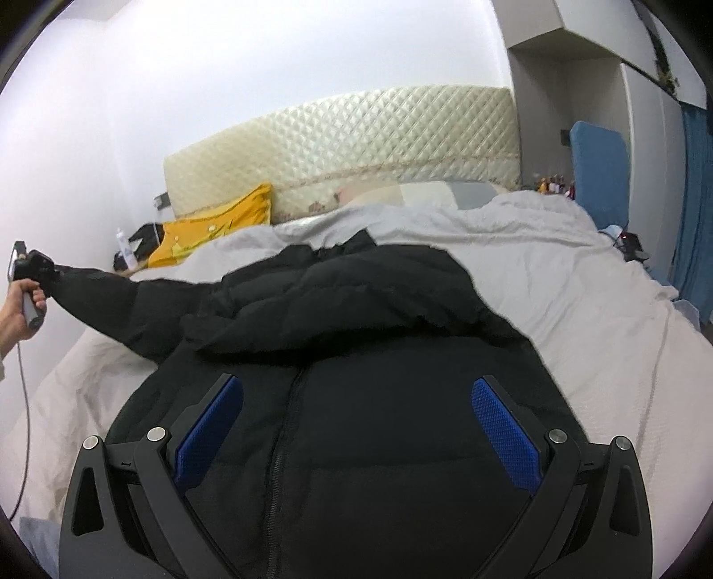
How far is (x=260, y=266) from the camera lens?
0.533 metres

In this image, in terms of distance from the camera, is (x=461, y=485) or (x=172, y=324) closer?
(x=461, y=485)

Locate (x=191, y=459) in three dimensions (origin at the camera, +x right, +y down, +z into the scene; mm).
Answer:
(-50, 50, 62)

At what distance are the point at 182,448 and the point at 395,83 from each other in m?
1.258

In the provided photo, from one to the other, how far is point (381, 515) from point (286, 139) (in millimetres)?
1182

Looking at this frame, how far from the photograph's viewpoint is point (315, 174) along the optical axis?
103.5 centimetres

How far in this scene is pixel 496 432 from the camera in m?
0.083

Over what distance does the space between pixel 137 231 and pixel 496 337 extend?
5.846 feet

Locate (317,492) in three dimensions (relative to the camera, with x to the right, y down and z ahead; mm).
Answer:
(-26, 137, 156)

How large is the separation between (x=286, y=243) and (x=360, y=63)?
885 millimetres

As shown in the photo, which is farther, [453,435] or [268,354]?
[268,354]

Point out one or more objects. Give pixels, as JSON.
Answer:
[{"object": "bed", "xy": [601, 320]}]

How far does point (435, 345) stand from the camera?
0.299 m

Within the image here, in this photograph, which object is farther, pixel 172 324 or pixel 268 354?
pixel 172 324

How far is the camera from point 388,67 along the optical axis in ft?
2.745

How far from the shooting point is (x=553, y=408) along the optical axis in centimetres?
19.4

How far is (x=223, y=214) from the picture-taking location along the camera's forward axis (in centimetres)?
100.6

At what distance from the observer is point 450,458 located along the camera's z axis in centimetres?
17.2
